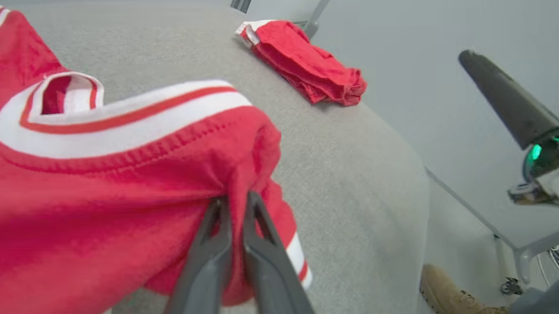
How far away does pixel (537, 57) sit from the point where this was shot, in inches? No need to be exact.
34 in from the camera.
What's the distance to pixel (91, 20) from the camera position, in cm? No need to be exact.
Roughly 28 cm from the viewpoint.
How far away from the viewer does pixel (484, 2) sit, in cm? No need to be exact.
Around 87 cm.
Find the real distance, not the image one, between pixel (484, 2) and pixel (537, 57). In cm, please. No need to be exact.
The distance is about 20 cm.
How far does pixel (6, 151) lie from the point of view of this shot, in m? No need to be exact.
Its depth is about 0.11 m.
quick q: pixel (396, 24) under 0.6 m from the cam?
No
